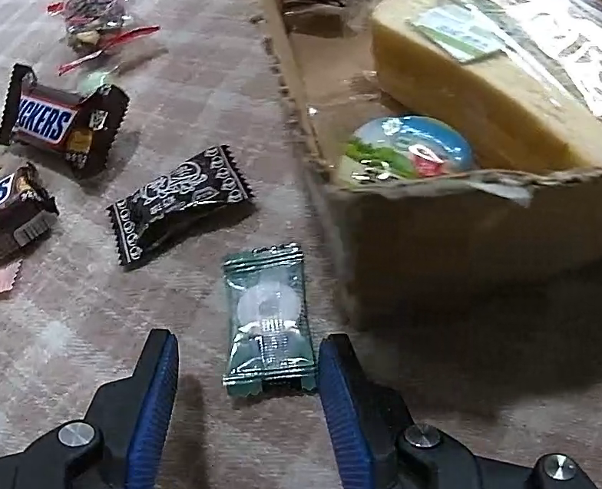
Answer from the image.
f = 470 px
Checking the shallow open cardboard box at (547, 232) against the black patterned packet at (179, 205), the farther from the camera turns out to be the black patterned packet.
Measured from the camera, the teal wrapped candy at (268, 317) is 0.131 meters away.
The vector from the shallow open cardboard box at (547, 232) to the teal wrapped candy at (268, 317) has a length of 0.077 meters.
